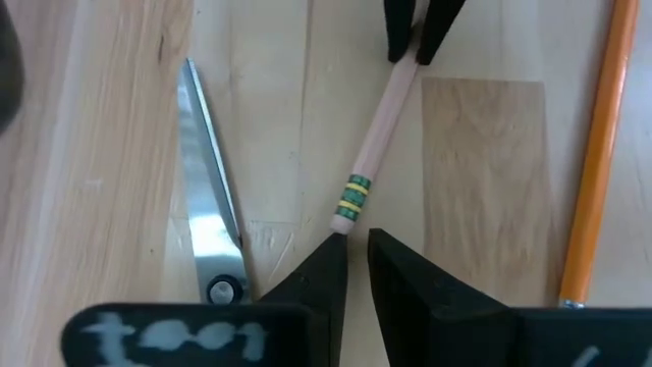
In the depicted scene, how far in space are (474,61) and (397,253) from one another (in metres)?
0.09

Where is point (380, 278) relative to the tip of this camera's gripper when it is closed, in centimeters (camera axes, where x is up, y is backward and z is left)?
(-0.5, 2.3, -0.4)

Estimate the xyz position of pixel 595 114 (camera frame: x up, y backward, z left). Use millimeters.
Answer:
(26, -120, -98)

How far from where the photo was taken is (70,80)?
121 millimetres

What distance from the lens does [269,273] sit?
0.359ft

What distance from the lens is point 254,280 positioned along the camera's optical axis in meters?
0.11

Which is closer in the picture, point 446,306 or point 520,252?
point 446,306

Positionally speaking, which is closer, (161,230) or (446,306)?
(446,306)

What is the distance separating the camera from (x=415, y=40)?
0.409 ft

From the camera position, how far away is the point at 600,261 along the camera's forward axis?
112mm

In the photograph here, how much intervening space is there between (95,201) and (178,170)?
0.099 feet

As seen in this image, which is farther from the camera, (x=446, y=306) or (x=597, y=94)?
(x=597, y=94)

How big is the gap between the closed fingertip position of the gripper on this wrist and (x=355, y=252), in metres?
0.004

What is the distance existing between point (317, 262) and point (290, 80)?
0.238 feet

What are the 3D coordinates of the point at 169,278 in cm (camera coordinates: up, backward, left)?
(-3.0, -10.8, 5.2)

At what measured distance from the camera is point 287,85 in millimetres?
122

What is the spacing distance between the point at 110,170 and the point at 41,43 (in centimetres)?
5.9

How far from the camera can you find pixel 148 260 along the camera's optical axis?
0.359 feet

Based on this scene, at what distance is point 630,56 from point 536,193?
6.8 centimetres

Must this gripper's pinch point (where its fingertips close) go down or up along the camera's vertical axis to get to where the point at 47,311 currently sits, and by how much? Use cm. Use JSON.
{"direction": "down", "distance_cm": 2.1}

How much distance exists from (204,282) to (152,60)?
0.276 ft

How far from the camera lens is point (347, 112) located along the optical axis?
0.394 feet

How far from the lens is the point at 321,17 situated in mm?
127

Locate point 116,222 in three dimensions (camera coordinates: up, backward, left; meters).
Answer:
(-0.012, -0.112, 0.072)

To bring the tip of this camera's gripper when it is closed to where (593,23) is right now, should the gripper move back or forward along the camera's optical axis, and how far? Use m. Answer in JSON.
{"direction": "forward", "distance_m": 0.019}
